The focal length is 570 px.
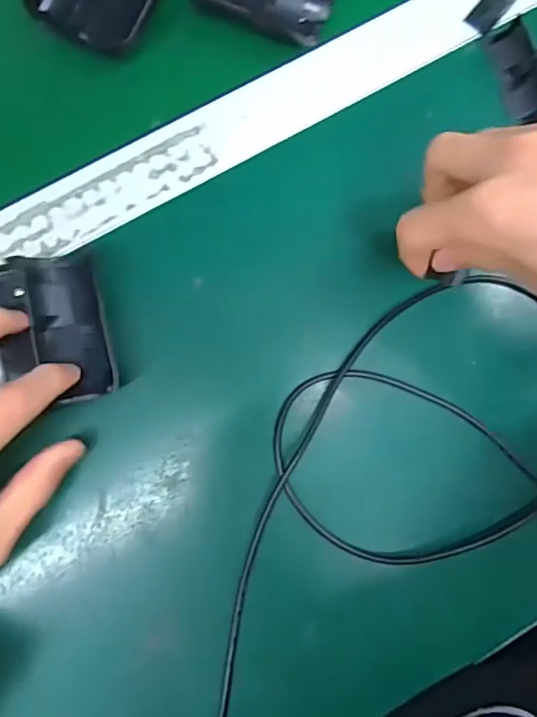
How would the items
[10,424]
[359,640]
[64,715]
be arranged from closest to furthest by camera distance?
[10,424] → [64,715] → [359,640]

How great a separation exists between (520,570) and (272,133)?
0.952 ft

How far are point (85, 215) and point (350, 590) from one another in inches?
10.17

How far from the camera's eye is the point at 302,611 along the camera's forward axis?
12.51 inches

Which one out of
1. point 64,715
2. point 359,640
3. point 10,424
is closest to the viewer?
point 10,424

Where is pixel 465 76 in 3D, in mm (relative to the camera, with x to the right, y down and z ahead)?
(121, -173, 344)

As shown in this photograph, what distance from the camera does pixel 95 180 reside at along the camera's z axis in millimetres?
321

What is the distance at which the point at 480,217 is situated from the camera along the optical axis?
230 mm

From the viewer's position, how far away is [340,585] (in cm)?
32.5

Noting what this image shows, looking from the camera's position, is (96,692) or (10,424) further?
(96,692)

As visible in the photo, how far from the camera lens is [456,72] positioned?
343 mm

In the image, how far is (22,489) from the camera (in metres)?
0.26

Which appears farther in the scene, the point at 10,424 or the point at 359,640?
the point at 359,640

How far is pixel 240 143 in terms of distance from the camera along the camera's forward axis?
1.076ft

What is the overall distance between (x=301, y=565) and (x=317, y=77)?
0.934 ft

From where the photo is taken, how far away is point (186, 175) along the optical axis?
1.063 feet

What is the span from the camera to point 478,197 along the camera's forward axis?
0.751ft

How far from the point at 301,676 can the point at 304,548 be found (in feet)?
0.20

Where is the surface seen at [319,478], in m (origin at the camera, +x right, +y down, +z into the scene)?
(0.031, 0.074, 0.359)

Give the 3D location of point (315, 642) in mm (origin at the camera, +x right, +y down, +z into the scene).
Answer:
(25, 152, 314)

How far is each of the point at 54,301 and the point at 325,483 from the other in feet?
0.64

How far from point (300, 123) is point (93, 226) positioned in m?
0.14

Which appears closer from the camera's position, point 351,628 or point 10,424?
point 10,424
